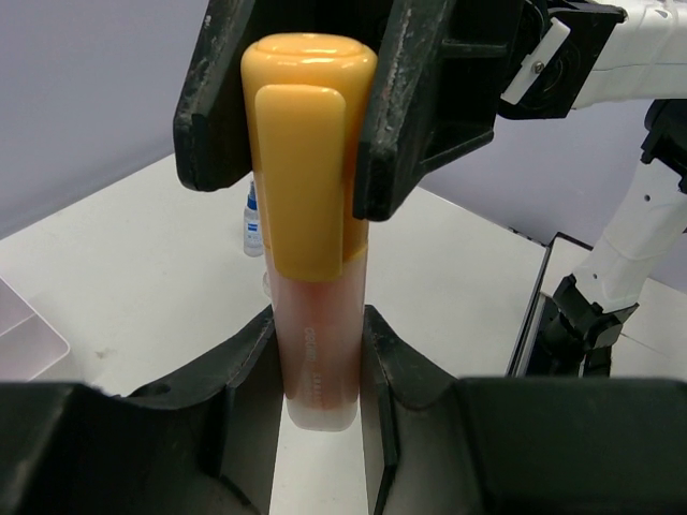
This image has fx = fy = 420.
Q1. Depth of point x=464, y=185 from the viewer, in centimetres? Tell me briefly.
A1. In camera coordinates, point x=464, y=185 has a depth of 87.8 centimetres.

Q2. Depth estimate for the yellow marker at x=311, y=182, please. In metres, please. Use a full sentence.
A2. Measured from the camera, the yellow marker at x=311, y=182 is 0.077 metres away.

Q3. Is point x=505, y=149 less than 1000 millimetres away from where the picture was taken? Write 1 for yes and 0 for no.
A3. 1

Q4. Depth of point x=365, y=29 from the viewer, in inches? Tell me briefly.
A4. Point x=365, y=29 is at a depth of 4.8 inches.

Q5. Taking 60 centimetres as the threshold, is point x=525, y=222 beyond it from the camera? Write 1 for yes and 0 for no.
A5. 1

